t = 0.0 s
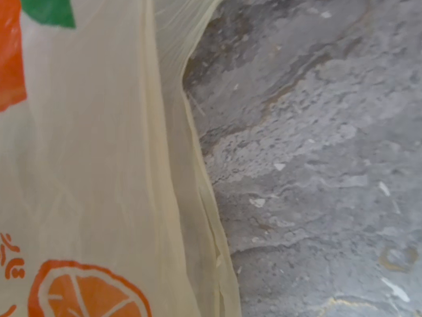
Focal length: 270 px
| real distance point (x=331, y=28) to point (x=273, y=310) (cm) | 13 |
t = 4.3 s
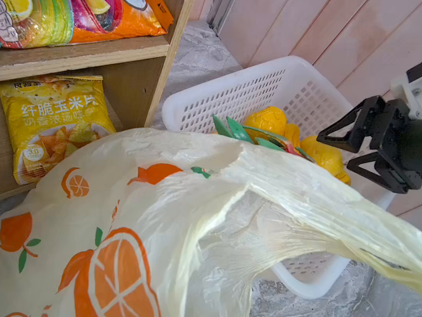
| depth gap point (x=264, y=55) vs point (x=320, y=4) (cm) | 10 |
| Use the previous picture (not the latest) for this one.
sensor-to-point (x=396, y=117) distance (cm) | 14 |
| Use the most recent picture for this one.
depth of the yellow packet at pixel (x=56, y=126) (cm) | 31 |
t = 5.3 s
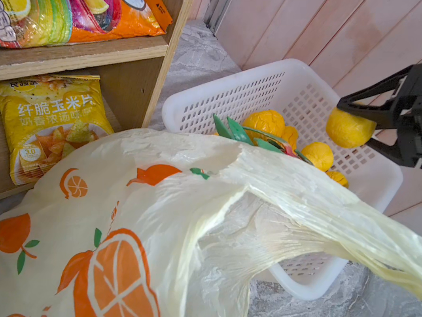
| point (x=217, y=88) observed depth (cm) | 39 |
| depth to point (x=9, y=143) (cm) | 28 |
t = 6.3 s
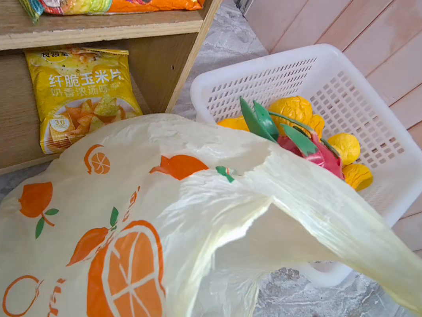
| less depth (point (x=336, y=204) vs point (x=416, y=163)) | point (x=336, y=204) |
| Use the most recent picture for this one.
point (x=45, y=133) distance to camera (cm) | 28 |
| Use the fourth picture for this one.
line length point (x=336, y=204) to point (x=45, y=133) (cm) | 29 |
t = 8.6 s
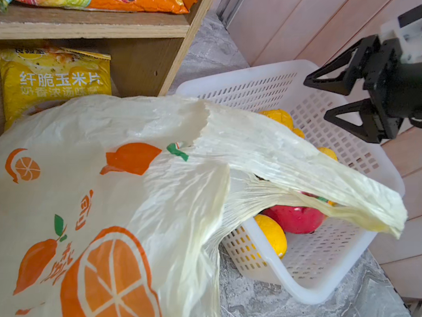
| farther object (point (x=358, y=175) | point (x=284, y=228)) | point (x=284, y=228) |
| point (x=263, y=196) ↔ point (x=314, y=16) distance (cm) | 55 |
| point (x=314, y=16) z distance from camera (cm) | 61 |
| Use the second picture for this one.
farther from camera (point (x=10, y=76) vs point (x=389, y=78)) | point (x=389, y=78) |
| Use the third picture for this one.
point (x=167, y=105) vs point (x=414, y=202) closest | point (x=167, y=105) |
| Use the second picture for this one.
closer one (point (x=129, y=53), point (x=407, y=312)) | point (x=129, y=53) |
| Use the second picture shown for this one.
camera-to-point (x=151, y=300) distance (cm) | 10 |
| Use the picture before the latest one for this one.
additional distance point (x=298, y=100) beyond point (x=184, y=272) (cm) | 38 |
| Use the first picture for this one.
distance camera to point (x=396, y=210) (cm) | 13 |
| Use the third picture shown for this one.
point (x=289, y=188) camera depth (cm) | 17 |
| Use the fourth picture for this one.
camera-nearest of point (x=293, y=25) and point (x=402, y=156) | point (x=402, y=156) |
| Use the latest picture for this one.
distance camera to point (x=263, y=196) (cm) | 17 |
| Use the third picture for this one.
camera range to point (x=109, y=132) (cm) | 33 |
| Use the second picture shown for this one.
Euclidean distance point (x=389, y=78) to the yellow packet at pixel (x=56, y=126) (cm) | 56 |
